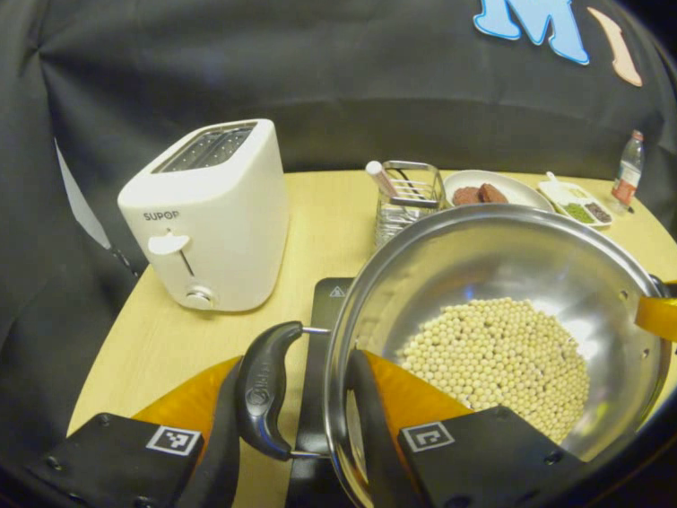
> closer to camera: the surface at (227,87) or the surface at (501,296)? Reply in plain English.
Closer: the surface at (501,296)
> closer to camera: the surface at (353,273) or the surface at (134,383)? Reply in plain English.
Closer: the surface at (134,383)
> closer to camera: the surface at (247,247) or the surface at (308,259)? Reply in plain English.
Closer: the surface at (247,247)
